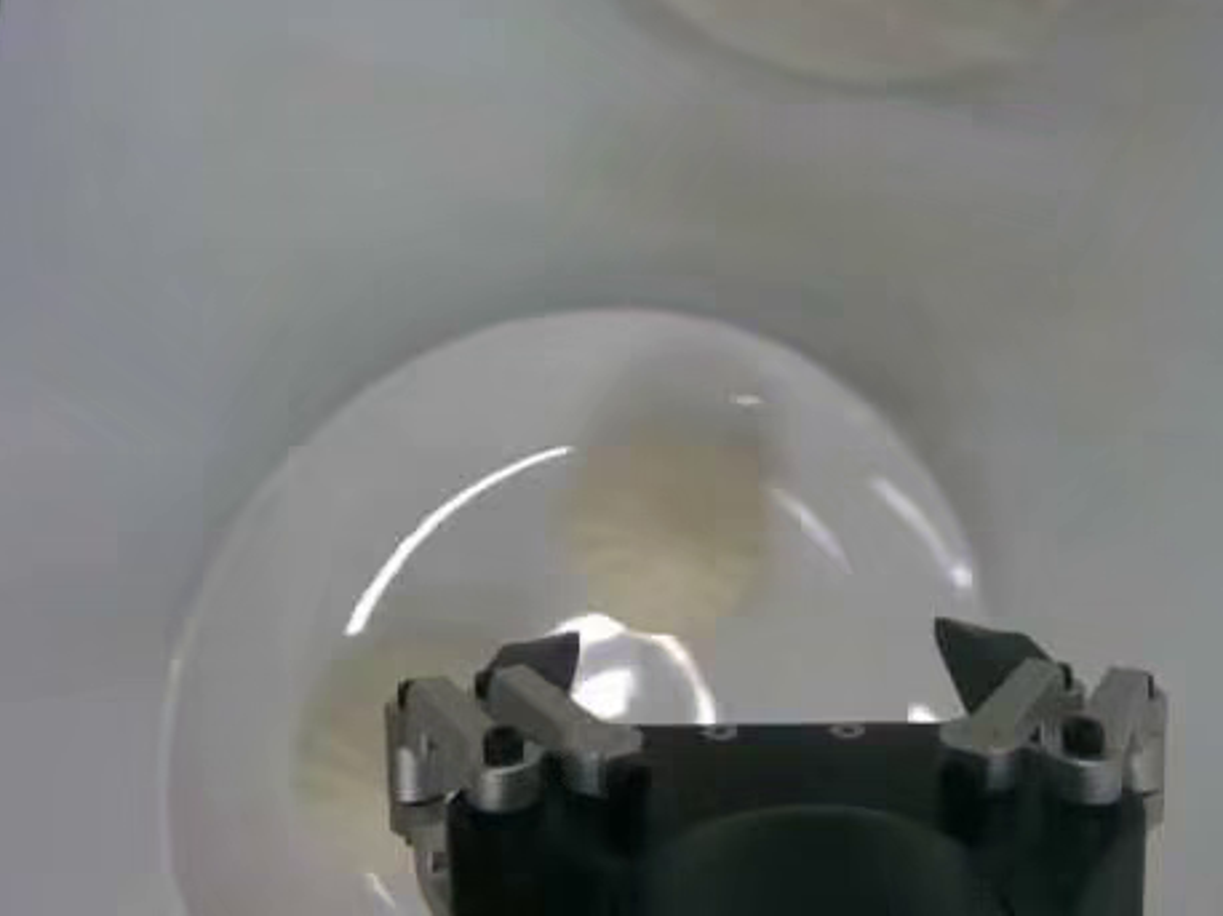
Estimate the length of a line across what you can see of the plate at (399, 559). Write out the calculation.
True size ≈ 28.8 cm
Edges: (168, 726), (909, 450)
Size in the image = sqrt((909 - 168)^2 + (726 - 450)^2) = 791 px
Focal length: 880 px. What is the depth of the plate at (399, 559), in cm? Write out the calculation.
Depth = focal length * true size / size in the image = 880 * 28.8 / 791 = 32.0 cm
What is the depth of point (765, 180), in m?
0.371
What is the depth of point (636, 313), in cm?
32.9
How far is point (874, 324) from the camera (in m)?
0.385
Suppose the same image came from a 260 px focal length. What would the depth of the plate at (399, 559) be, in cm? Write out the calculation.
Depth = focal length * true size / size in the image = 260 * 28.8 / 791 = 9.5 cm
